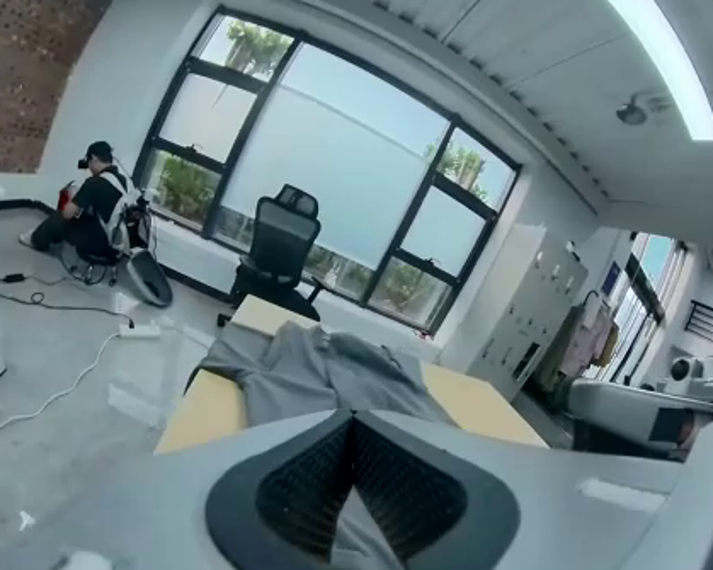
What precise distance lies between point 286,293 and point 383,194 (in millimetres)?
1303

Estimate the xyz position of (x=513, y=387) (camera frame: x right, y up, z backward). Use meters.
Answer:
(1.577, -1.025, -2.268)

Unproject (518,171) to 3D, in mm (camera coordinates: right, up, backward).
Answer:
(1752, 1229, -2394)

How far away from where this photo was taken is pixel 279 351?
1.569 ft

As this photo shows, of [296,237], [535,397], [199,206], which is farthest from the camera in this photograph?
[535,397]

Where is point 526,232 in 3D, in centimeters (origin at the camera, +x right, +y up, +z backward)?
(152.7, 47.1, -205.0)

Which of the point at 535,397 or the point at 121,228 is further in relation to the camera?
the point at 535,397

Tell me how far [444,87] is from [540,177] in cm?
131.0

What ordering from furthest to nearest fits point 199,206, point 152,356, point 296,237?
1. point 199,206
2. point 296,237
3. point 152,356

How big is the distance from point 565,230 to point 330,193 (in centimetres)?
258.1

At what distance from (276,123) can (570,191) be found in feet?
10.237

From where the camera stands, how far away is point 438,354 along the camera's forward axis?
8.188 feet

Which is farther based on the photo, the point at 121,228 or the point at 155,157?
the point at 155,157

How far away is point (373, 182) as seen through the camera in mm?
2275

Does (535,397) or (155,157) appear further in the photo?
(535,397)

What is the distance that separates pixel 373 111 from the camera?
2.105 meters

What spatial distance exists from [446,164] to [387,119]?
0.719 m

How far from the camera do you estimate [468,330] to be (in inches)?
89.01

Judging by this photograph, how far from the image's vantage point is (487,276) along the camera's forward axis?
7.601 ft

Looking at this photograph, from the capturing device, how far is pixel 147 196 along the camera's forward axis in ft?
6.461

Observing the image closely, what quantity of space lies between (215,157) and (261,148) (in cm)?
42.5

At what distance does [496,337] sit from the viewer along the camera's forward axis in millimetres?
2046

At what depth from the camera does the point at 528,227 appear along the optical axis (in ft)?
6.718
